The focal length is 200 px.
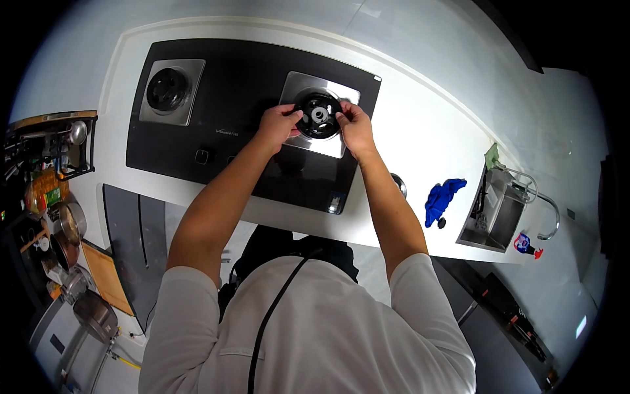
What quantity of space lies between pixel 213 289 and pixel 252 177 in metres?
0.215

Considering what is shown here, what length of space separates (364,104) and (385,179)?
0.803ft

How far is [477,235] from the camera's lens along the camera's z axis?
0.955 m

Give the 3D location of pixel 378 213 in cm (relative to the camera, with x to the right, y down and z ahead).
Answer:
(14.8, 1.4, 39.8)

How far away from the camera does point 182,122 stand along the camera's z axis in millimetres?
448

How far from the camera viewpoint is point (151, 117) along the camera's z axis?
1.382 ft

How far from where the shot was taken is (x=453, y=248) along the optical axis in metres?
0.739

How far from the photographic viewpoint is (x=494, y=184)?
0.815 meters

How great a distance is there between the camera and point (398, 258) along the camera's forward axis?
0.351 meters

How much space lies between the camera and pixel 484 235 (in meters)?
0.965

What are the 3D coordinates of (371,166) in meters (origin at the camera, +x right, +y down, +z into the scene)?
(0.137, -0.084, 0.402)

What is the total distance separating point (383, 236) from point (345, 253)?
0.370m

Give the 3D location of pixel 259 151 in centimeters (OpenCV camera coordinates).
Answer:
(-9.1, -10.6, 37.5)

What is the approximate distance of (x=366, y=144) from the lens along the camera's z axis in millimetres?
413

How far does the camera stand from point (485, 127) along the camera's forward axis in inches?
20.82
